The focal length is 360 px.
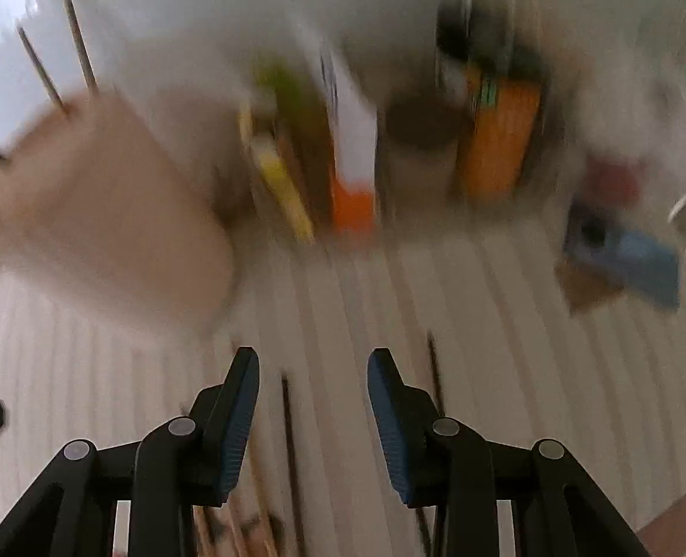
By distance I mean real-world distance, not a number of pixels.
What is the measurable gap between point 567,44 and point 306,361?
1.137 ft

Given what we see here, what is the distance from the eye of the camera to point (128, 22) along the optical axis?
0.221 metres

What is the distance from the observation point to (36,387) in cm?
30.7

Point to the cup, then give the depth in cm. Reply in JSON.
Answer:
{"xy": [105, 213], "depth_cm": 19.0}

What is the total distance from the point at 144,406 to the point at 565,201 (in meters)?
0.460

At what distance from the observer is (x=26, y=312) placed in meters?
0.339

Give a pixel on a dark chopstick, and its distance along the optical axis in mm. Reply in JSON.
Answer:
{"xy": [291, 460], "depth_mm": 257}

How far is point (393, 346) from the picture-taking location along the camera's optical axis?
290mm

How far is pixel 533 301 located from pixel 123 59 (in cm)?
44.4

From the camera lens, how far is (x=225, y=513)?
235mm

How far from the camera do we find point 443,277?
30.9cm

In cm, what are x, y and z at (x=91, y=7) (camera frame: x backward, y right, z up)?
(-19.2, -22.0, 24.1)

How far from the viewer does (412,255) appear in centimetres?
32.0

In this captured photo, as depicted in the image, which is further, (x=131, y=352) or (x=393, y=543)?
(x=131, y=352)

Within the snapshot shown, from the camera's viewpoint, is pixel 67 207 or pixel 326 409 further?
pixel 326 409

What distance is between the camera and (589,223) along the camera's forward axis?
0.308 metres

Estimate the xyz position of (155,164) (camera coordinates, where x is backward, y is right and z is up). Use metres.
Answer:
(-0.233, -0.138, 0.084)

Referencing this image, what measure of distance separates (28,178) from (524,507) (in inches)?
10.44
